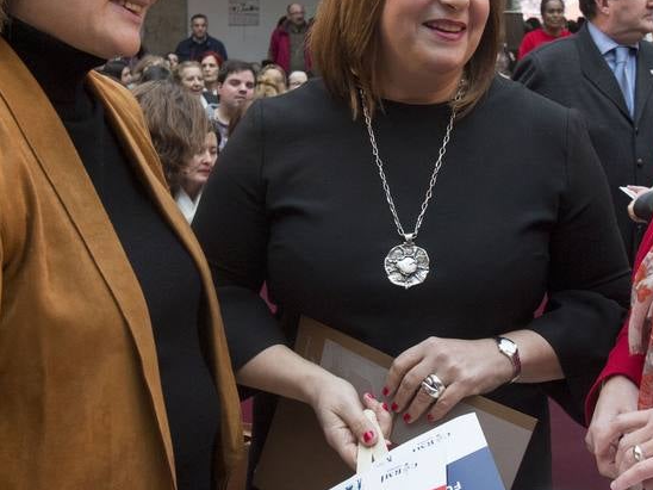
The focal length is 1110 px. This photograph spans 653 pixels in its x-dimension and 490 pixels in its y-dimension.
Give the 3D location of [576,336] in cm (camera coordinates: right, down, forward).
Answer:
(36, 13, 157)

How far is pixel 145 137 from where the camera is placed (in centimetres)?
158

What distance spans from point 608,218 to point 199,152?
6.93 ft

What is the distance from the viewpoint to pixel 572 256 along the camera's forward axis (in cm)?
164

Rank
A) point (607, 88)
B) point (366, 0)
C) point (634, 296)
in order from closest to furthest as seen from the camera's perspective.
point (634, 296) < point (366, 0) < point (607, 88)

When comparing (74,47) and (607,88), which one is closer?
(74,47)

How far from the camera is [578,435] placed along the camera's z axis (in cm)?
246

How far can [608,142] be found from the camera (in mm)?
4371

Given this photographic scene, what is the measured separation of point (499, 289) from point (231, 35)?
1466cm

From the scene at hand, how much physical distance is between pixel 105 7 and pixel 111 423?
0.48 metres

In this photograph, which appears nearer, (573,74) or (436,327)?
(436,327)

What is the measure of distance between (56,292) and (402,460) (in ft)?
1.40

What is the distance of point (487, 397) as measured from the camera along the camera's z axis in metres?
1.59

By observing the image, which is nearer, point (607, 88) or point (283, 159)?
point (283, 159)

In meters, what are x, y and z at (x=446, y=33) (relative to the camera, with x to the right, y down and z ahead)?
(0.17, -0.30, 1.57)

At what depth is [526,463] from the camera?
1624mm

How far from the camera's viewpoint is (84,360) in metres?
1.26

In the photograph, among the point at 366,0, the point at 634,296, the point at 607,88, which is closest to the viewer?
the point at 634,296

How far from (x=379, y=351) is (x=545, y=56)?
340cm

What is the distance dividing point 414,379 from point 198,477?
32cm

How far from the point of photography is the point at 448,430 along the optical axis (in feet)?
4.24

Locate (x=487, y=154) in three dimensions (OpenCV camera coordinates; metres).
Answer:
(0.24, -0.13, 1.60)

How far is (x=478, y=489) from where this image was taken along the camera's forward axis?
1243 millimetres
